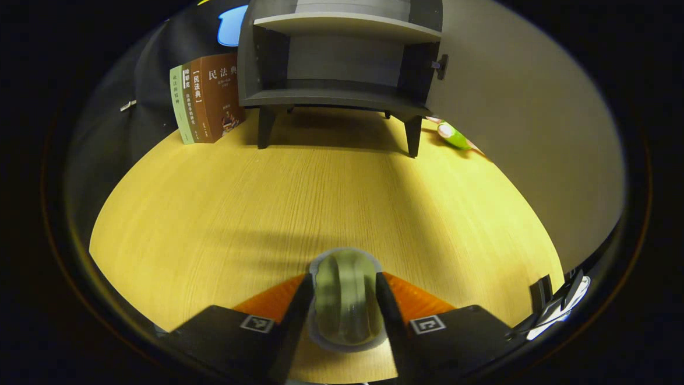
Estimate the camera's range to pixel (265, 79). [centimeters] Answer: 31.7 cm
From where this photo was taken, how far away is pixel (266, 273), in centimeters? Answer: 17.3 cm
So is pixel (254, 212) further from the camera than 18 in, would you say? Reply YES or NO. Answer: NO
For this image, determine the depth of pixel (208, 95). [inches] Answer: 11.8 in
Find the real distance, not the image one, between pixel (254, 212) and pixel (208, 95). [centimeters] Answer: 35.7 cm
